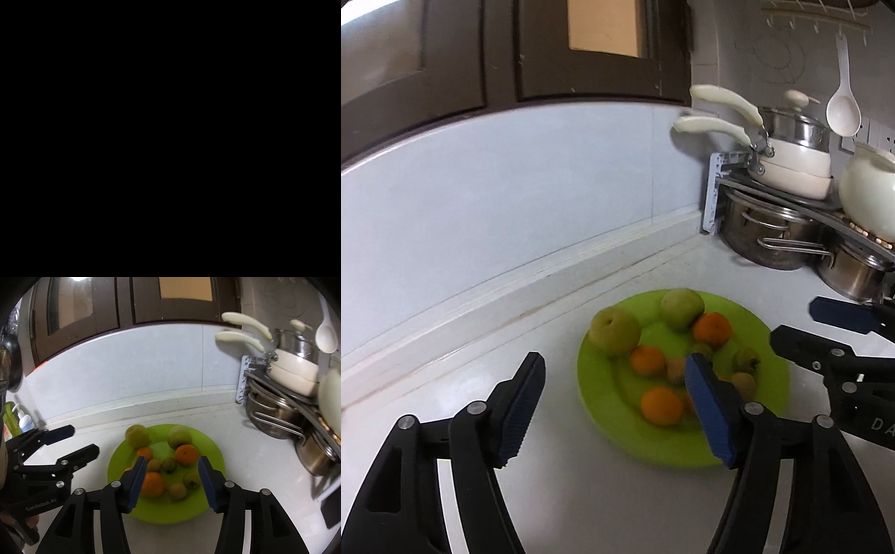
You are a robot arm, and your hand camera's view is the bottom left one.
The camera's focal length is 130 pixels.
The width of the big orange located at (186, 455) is 4.5 centimetres.
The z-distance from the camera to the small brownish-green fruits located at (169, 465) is 22.2 centimetres.
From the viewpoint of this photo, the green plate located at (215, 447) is 25.3 centimetres away.
